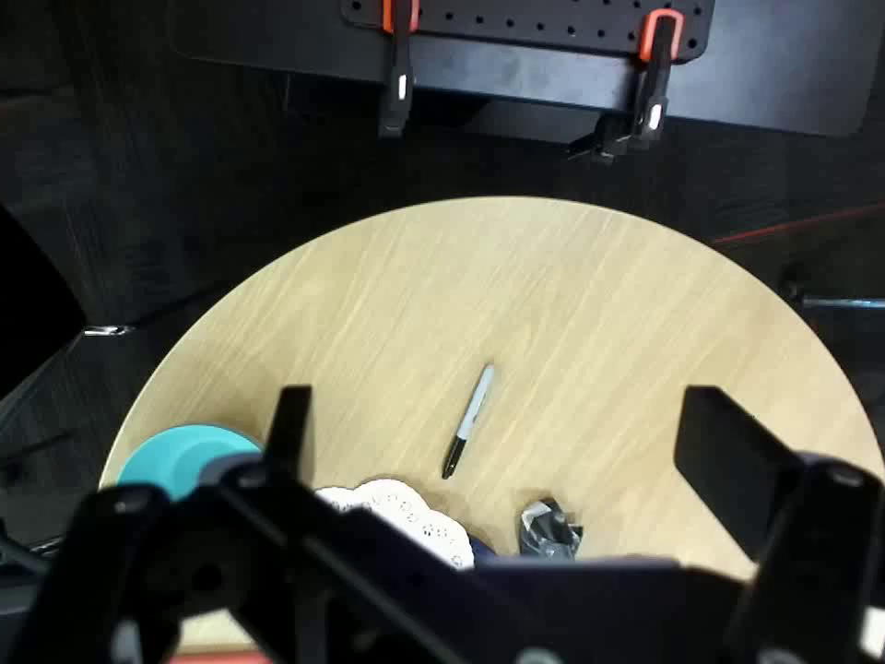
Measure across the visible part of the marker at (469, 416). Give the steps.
Physical size ≈ 13.4 cm
Edge pixels: (444, 477), (492, 365)
Size in the image = sqrt((492 - 444)^2 + (477 - 365)^2) = 122 px
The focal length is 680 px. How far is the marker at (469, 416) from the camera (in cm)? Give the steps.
Depth = focal length * physical size / size in the image = 680 * 13.4 / 122 = 74.7 cm
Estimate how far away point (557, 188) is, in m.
1.418
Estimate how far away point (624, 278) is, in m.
0.707
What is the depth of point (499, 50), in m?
0.672
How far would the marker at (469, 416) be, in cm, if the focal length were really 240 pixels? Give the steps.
Depth = focal length * physical size / size in the image = 240 * 13.4 / 122 = 26.4 cm
